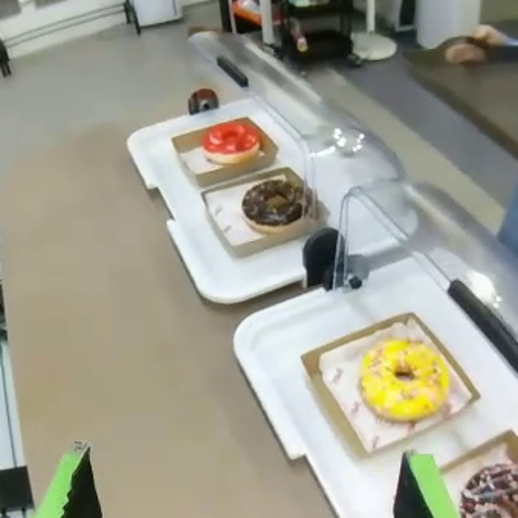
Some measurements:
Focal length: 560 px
Compared with the red donut @ (x=231, y=141), does the chocolate donut @ (x=506, y=495) have more room between it and the photo's bottom edge? -> no
If the photo were rotated 90 degrees clockwise, would the red donut @ (x=231, y=141) appear above or below the yellow donut @ (x=404, y=373)? -> above
Which wording, closer to or farther from, turns 'the chocolate donut @ (x=506, y=495) is ___ the lens than the red donut @ (x=231, y=141)' into a correct statement? -> closer to
If a depth image from this camera shows near things brighter, would the yellow donut @ (x=404, y=373) appear brighter than the red donut @ (x=231, y=141)? -> yes
Viewing this image upside down (turned, not mirrored), which side of the chocolate donut @ (x=506, y=495) is the red donut @ (x=231, y=141) on, left or right? -> right
